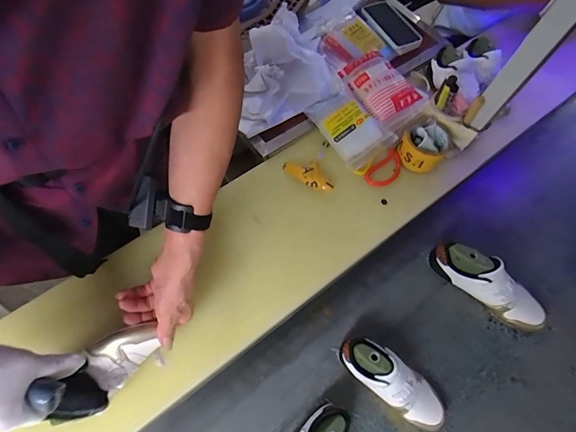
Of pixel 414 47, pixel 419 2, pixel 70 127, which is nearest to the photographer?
pixel 70 127

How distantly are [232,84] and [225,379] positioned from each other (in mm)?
475

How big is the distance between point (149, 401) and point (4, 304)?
3.095ft

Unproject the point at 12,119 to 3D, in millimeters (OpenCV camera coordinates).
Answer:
(-186, -65, 232)

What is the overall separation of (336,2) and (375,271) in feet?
2.185

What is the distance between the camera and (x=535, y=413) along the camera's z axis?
1.954 feet

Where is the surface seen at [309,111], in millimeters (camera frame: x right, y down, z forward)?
(44, -211, 713)

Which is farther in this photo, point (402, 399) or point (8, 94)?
point (402, 399)

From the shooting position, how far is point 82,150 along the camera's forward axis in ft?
1.015

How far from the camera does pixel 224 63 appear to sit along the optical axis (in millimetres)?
361

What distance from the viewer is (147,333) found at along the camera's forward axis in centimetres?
50.3

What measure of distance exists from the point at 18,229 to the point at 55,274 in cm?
15.9

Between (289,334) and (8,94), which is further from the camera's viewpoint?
(289,334)

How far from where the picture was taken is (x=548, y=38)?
0.519 meters

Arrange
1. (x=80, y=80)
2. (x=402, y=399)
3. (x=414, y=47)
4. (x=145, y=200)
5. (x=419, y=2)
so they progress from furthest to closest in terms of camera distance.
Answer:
(x=419, y=2)
(x=414, y=47)
(x=402, y=399)
(x=145, y=200)
(x=80, y=80)

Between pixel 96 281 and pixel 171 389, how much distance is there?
0.711 feet

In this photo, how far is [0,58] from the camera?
0.194m

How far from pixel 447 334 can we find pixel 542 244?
1.185 ft

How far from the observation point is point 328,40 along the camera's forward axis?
31.66 inches

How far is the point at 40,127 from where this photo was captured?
0.256 meters

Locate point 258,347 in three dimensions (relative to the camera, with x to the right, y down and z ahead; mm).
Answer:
(-52, 228, 614)

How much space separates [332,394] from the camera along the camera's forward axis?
1.952 ft

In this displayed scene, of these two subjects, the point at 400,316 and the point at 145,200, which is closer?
the point at 145,200
